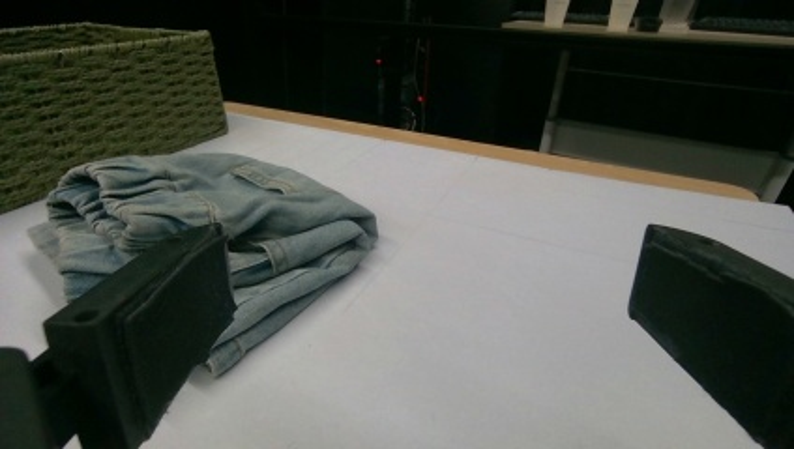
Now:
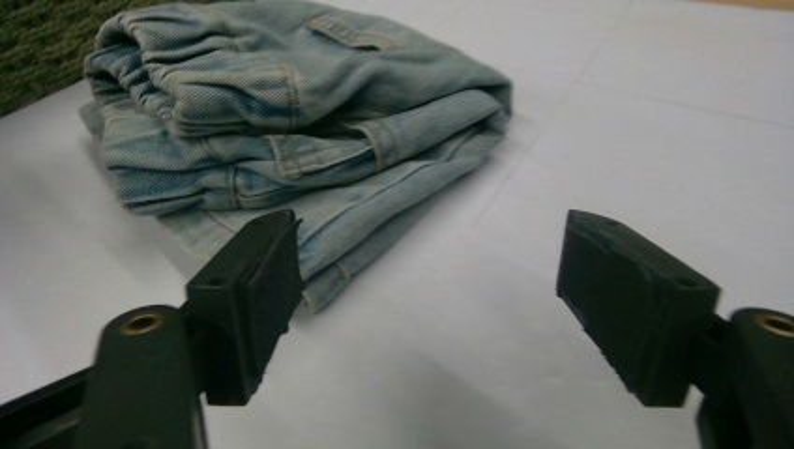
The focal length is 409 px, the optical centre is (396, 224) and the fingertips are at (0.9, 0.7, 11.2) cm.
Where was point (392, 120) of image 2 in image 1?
[285, 240]
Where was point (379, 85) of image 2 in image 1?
[276, 216]
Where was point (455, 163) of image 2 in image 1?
[331, 270]
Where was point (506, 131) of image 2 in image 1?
[372, 248]
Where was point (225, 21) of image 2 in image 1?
[167, 169]
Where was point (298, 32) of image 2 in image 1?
[224, 176]
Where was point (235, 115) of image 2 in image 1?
[168, 235]
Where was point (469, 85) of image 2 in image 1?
[341, 216]
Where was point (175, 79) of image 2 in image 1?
[128, 210]
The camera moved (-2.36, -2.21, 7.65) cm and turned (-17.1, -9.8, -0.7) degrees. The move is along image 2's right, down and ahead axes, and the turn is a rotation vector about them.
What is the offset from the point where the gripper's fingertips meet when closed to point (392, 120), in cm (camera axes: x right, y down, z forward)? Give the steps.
Same point in image 1: (285, 240)
Lens distortion: small
Without the rotation = (285, 240) rotated by (17.1, 9.8, 0.7) degrees = (356, 116)
Disparity in x = 356 - 392 = -36 px
Pixels from centre = 356 - 396 = -40 px
Depth = (focal length * move right - pixels from centre * move ahead) / disparity = (409 * (-2.36) - (-40) * 7.65) / (-36) = (-965.24 - (-306)) / (-36) = -659.24 / (-36) = 18.3 cm
Right of the camera = (x - centre x) * depth / focal length = (392 - 396) * 18.3 / 409 = -0.2 cm
Down from the camera = (y - centre y) * depth / focal length = (120 - 224) * 18.3 / 409 = -4.7 cm
Offset = (right, down, depth) - fingertips = (-0.2, -4.7, 18.3) - (0.9, 0.7, 11.2) = (-1.1, -5.4, 7.1) cm
If I closed now, would that point be between the fingertips? no
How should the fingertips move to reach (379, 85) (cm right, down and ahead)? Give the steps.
Same point in image 1: (276, 216)
Lens distortion: small
Without the rotation = (276, 216) rotated by (17.1, 9.8, 0.7) degrees = (346, 91)
Disparity in x = 346 - 379 = -33 px
Pixels from centre = 346 - 396 = -50 px
Depth = (focal length * move right - pixels from centre * move ahead) / disparity = (409 * (-2.36) - (-50) * 7.65) / (-33) = (-965.24 - (-382.5)) / (-33) = -582.74 / (-33) = 17.7 cm
Right of the camera = (x - centre x) * depth / focal length = (379 - 396) * 17.7 / 409 = -0.7 cm
Down from the camera = (y - centre y) * depth / focal length = (85 - 224) * 17.7 / 409 = -6.0 cm
Offset = (right, down, depth) - fingertips = (-0.7, -6.0, 17.7) - (0.9, 0.7, 11.2) = (-1.6, -6.7, 6.5) cm
If I closed now, would that point be between the fingertips? no
